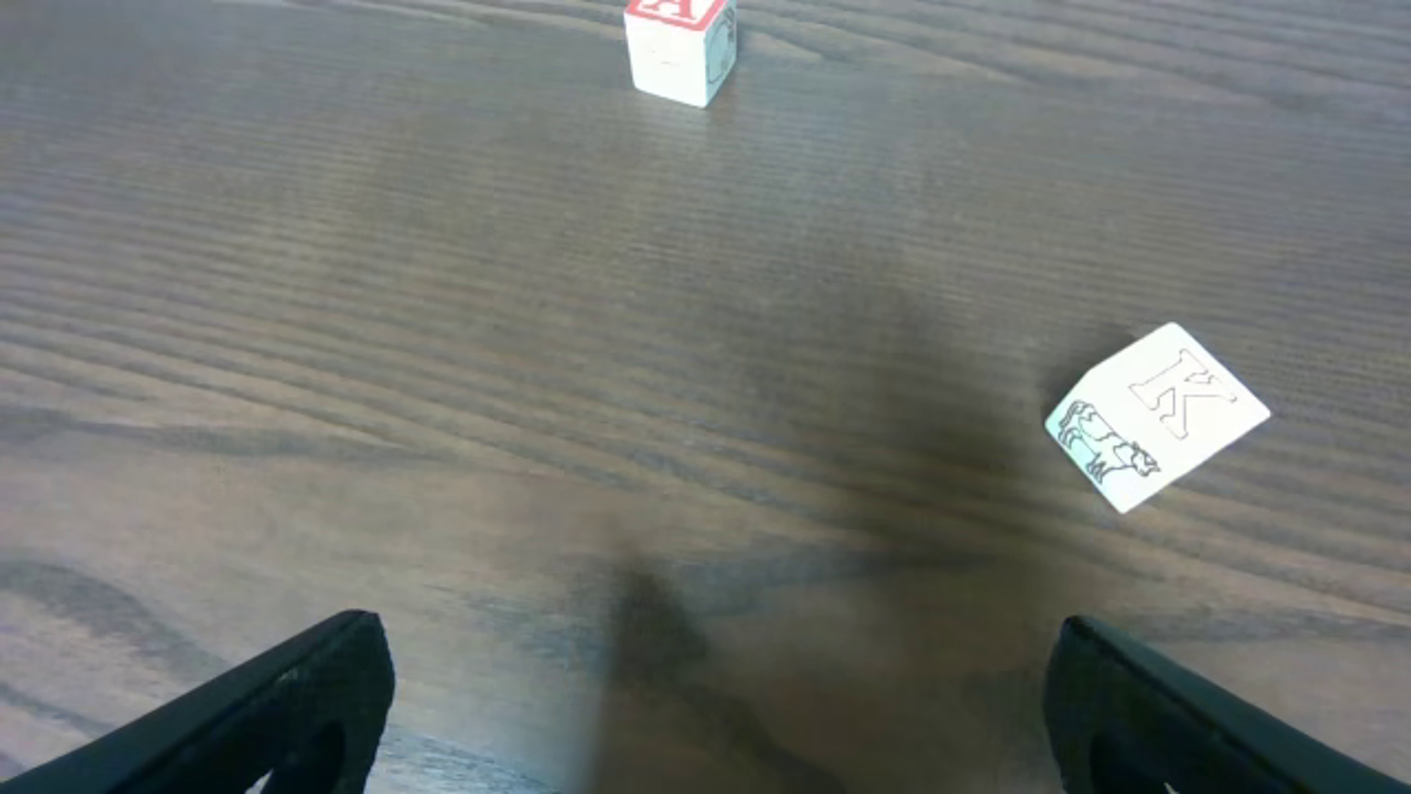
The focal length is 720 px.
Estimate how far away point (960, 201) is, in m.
0.24
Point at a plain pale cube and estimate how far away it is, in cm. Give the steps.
Location: (684, 36)
Opposite edges: (629, 54), (735, 54)
Size in pixels = 735 - 629 = 106 px
Physical size ≈ 3.8 cm
Distance = focal length × physical size / size in pixels = 720 × 3.8 / 106 = 25.8 cm
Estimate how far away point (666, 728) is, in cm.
16.5
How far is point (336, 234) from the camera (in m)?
0.24
